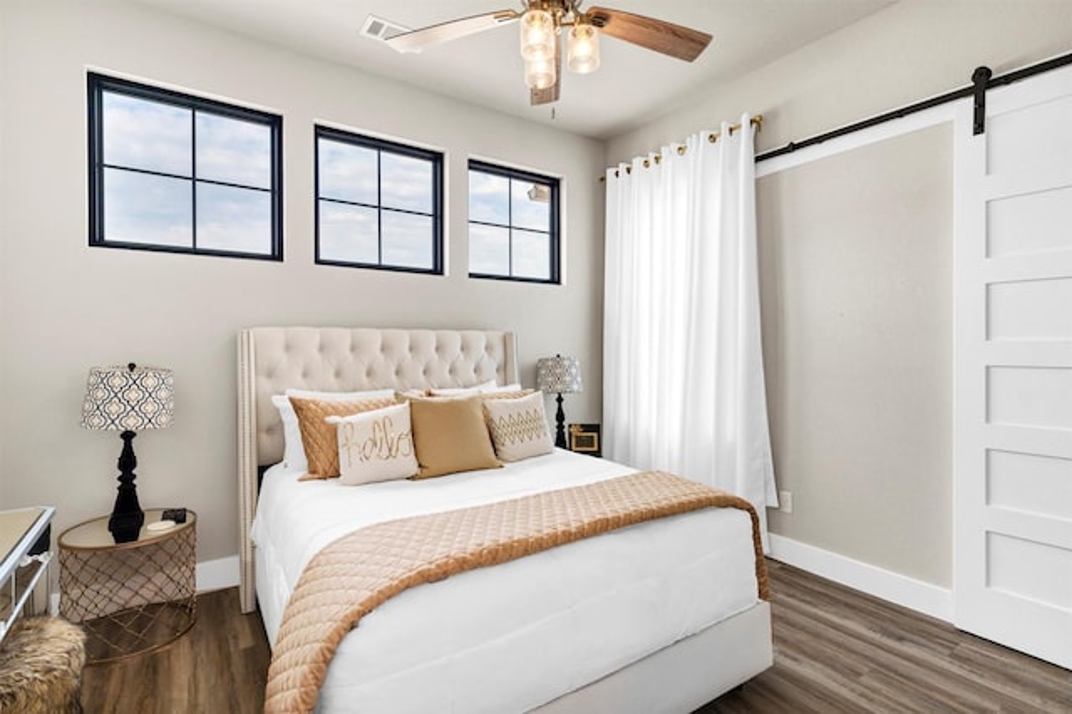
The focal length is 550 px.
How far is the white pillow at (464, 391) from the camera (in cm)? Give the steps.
Edges: (430, 394), (497, 384)
Actual span ≈ 39.6 cm
Span in the image = √((497 − 430)² + (394 − 384)²) = 68 px
Depth = focal length × actual span / span in the image = 550 × 39.6 / 68 = 320.3 cm
